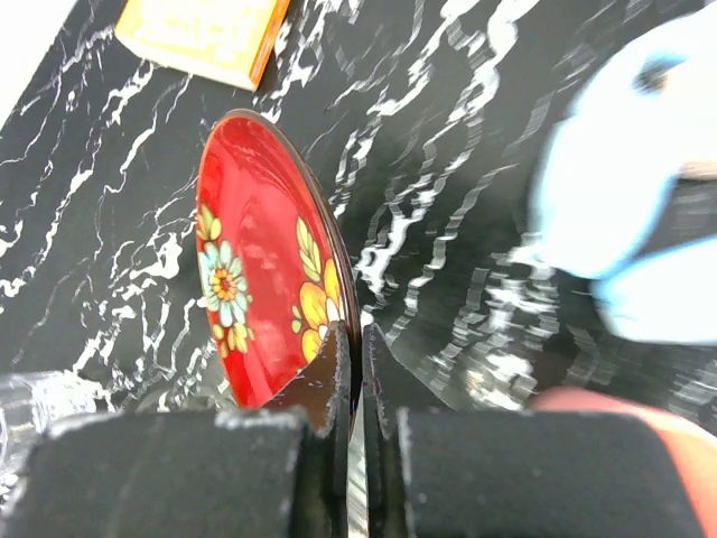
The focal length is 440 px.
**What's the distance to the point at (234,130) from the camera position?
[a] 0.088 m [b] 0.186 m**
[b] 0.186 m

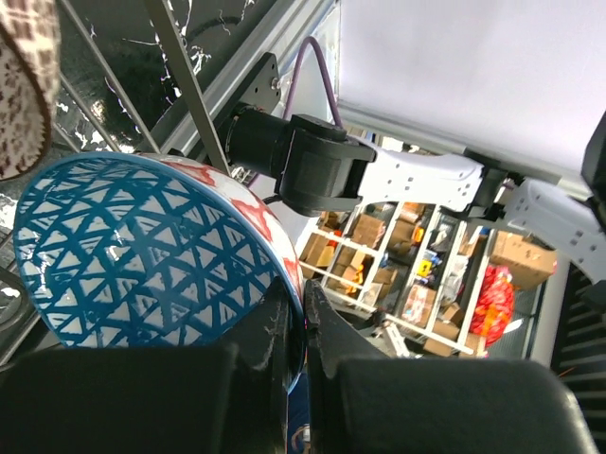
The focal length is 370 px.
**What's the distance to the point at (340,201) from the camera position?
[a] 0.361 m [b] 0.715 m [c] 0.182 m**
[a] 0.361 m

